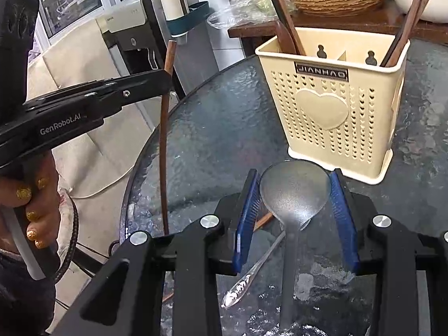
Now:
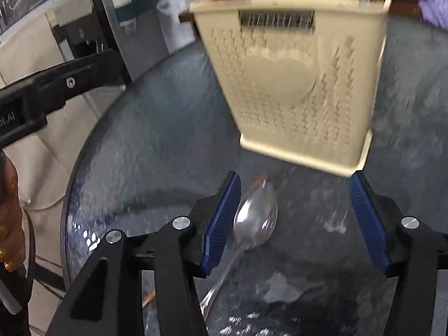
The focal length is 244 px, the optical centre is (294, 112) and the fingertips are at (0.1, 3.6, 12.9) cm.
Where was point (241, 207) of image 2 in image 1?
[286, 203]
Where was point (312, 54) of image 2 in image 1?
[346, 97]
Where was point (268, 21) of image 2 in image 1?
[315, 71]
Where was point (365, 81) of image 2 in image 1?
[385, 115]
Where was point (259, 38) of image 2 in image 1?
[309, 82]
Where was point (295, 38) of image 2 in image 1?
[334, 85]
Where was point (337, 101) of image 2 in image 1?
[363, 130]
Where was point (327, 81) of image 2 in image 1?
[356, 116]
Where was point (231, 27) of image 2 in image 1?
[288, 72]
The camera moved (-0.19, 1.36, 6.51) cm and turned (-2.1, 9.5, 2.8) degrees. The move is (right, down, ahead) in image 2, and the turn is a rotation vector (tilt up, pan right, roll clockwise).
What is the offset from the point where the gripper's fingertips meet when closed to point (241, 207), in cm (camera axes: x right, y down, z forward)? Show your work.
Match in image 1: (286, 203)
Lens distortion: too large to triangulate
Estimated depth ≈ 19.1 cm
Right of the camera ≈ -4.4 cm
Down from the camera ≈ 8.0 cm
Offset = (right, down, depth) − fingertips = (-4.4, 8.0, 19.1) − (0.1, 3.6, 12.9) = (-4.5, 4.4, 6.2) cm
Between the fingers? no
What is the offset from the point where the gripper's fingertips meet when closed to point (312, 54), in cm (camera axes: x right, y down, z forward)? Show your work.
Match in image 1: (346, 97)
Lens distortion: small
With the camera's turn undone = (346, 97) rotated by (2.1, -9.5, -2.8) degrees = (304, 87)
Disparity in y = 87 − 54 = 33 px
Pixels from centre = 87 − 112 = -25 px
Depth = (focal length × move down − pixels from centre × move ahead) ÷ disparity = (244 × 1.36 − (-25) × 6.51) ÷ 33 = (331.84 − (-162.75)) ÷ 33 = 494.59 ÷ 33 = 15.0 cm
Right of the camera ≈ 1.2 cm
Down from the camera ≈ -3.7 cm
Offset = (right, down, depth) − fingertips = (1.2, -3.7, 15.0) − (0.1, 3.6, 12.9) = (1.1, -7.3, 2.1) cm
Between the fingers? no
